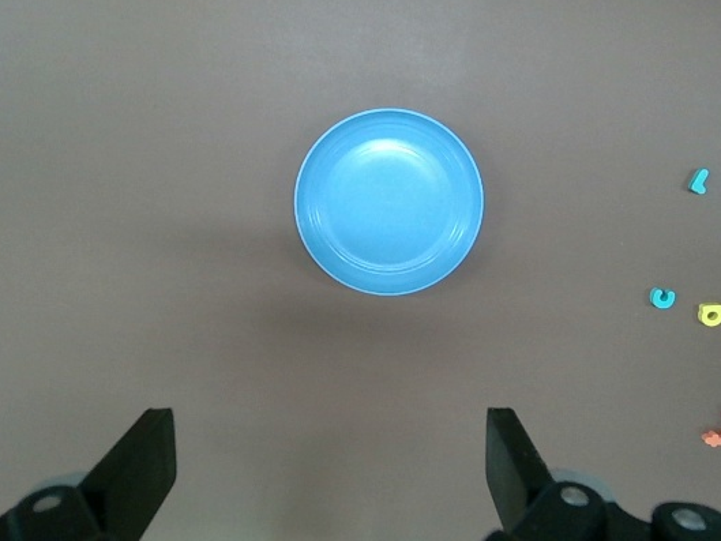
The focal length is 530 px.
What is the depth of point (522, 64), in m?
0.55
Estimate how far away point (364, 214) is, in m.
0.57
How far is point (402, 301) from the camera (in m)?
0.59
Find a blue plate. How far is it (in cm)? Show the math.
Position in the image: (390, 183)
Endpoints: (323, 136), (455, 268)
Span in the image = √((455 - 323)² + (268 - 136)²) = 187 px
True span ≈ 19.7 cm
Depth = focal length · true span / span in the image = 530 · 19.7 / 187 = 55.8 cm
